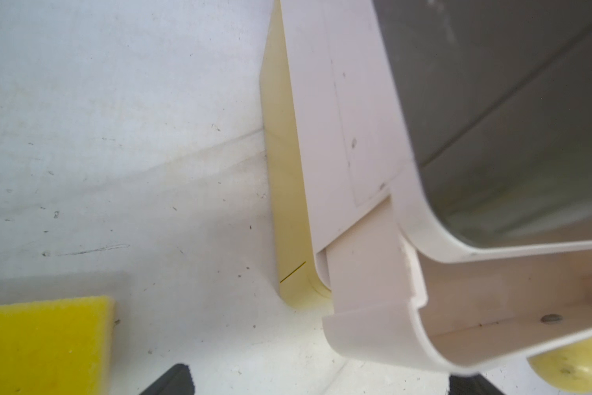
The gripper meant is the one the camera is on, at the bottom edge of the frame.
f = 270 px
The yellow sponge at [30, 351] sits 0.134 meters from the gripper's fingertips.
